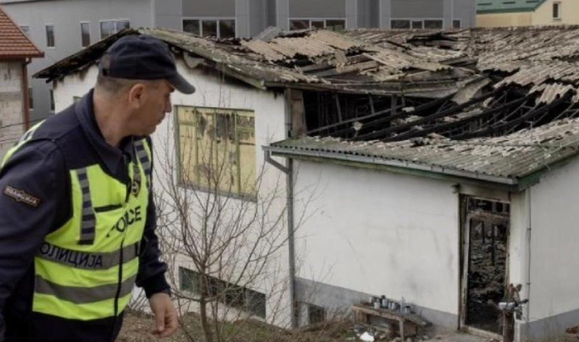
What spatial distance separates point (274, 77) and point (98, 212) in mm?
10803

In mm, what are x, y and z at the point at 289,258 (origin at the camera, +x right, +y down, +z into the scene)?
(0, 1345, 13788)

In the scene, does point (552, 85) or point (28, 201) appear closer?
point (28, 201)

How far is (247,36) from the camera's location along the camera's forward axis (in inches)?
1285

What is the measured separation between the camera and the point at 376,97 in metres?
14.7

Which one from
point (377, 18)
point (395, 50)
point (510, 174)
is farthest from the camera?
point (377, 18)

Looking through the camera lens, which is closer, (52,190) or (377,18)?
(52,190)

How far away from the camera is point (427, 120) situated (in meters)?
13.5

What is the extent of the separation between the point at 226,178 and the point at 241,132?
0.84 m

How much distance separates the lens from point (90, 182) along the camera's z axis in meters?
2.88

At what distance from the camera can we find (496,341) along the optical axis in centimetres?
1074

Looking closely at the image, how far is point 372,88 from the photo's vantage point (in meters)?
14.3

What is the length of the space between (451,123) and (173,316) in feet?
33.1

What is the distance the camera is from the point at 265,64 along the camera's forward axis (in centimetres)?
1469

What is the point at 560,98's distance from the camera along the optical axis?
13.4 metres

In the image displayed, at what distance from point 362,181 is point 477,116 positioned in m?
2.23

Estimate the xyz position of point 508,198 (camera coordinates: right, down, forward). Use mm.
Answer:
(2631, 333, 10629)

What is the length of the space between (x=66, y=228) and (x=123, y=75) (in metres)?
0.52

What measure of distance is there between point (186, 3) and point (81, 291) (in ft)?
94.4

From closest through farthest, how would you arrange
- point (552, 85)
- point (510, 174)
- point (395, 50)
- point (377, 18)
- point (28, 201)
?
point (28, 201) → point (510, 174) → point (552, 85) → point (395, 50) → point (377, 18)

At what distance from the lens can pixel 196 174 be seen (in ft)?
49.0

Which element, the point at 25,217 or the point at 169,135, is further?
the point at 169,135

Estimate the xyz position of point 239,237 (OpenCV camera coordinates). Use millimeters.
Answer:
(-745, 1009, 13491)
